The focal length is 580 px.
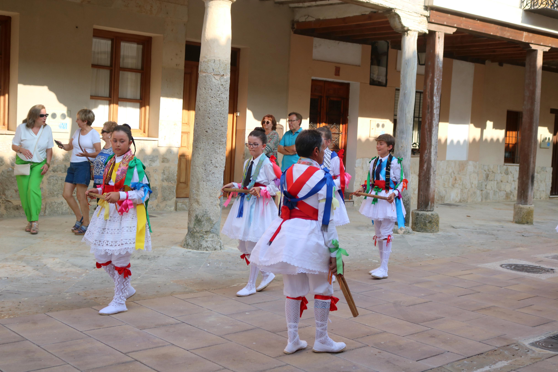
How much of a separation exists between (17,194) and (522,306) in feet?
22.8

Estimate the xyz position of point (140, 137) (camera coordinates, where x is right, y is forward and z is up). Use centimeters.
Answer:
(-234, 973, 83)

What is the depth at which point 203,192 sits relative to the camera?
23.0 ft

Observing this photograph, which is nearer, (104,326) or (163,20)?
(104,326)

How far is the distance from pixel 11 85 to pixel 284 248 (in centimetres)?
652

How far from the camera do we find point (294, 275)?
392 cm

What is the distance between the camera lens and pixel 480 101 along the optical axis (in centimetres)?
1517

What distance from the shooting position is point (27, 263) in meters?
5.95

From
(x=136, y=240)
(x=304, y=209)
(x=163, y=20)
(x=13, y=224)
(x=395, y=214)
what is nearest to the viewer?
(x=304, y=209)

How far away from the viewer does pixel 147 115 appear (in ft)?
32.8

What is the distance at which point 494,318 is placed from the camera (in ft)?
16.2

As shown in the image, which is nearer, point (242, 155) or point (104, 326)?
point (104, 326)

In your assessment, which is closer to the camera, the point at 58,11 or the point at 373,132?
the point at 58,11

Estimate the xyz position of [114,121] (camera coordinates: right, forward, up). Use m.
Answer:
(-2.67, 9.32, 1.05)

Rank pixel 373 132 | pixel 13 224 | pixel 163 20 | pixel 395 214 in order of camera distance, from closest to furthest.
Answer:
1. pixel 395 214
2. pixel 13 224
3. pixel 163 20
4. pixel 373 132

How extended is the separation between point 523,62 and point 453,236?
8.28m

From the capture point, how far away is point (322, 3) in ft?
35.3

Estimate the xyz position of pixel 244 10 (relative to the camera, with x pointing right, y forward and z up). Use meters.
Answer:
(-0.63, 10.63, 3.24)

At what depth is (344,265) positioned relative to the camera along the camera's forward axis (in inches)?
275

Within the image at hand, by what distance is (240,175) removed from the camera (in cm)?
1116

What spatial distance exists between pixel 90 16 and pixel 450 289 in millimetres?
6680

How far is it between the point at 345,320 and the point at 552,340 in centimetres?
158

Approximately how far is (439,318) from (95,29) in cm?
719
